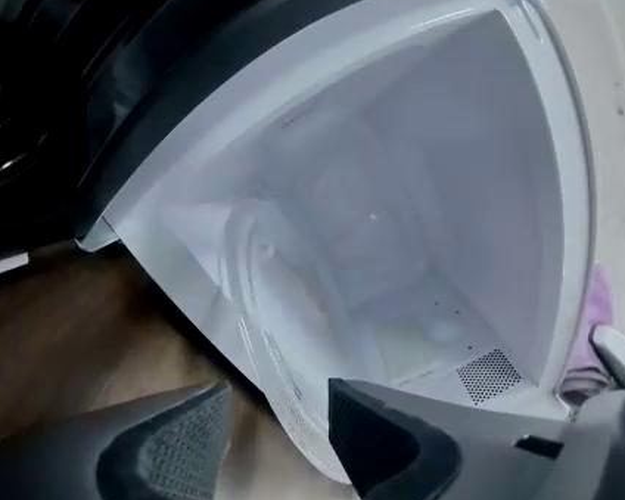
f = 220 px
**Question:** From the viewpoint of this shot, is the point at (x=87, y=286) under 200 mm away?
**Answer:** Yes.

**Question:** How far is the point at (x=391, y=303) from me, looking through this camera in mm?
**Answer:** 362 mm.

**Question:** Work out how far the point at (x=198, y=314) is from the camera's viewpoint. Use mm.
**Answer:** 105 mm.

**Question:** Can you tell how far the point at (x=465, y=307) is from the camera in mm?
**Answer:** 274 mm.

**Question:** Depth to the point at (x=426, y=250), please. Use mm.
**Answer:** 357 mm.

